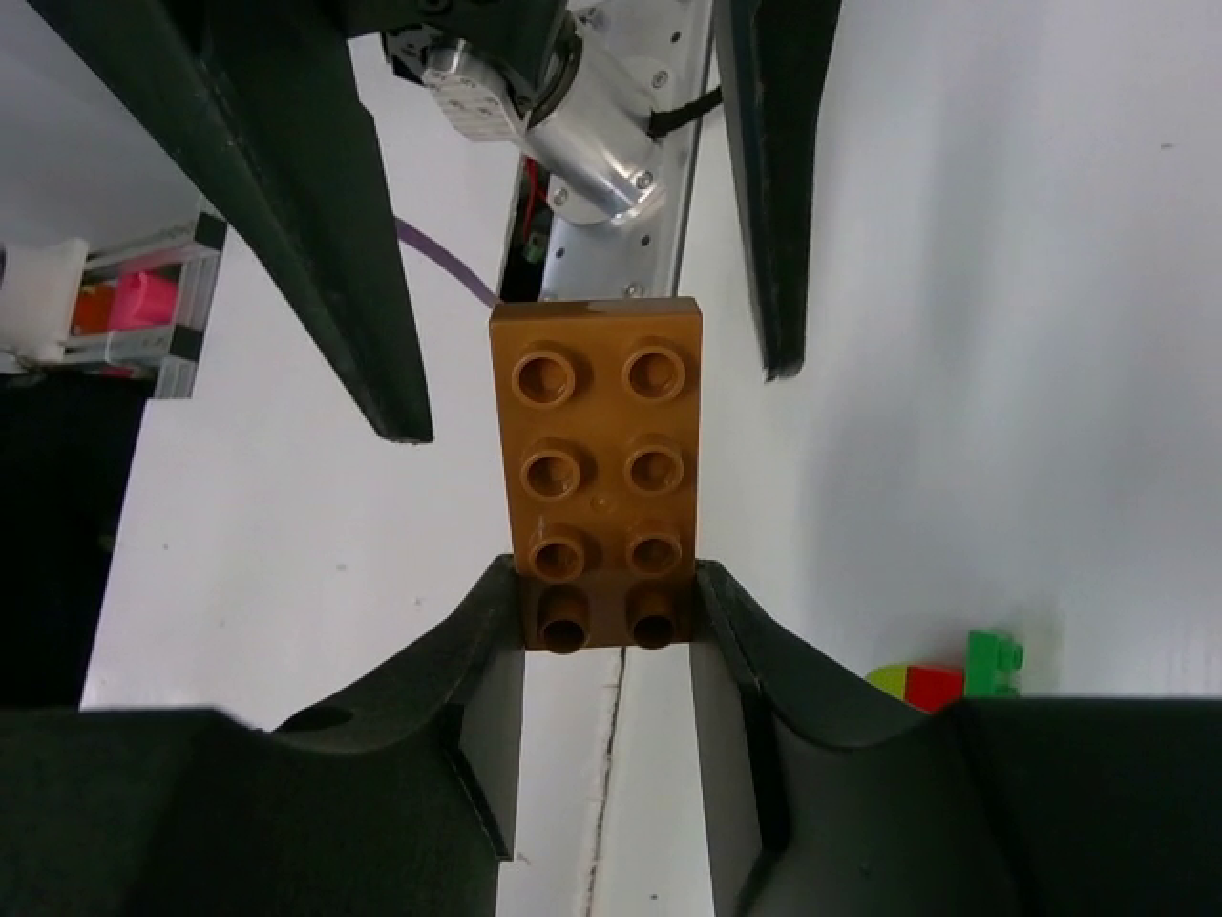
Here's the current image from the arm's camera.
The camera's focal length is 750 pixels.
From this photo, how wide is the orange-brown brick at (x=594, y=449)? (Unit: centimeters) Tell me briefly.

3.1 centimeters wide.

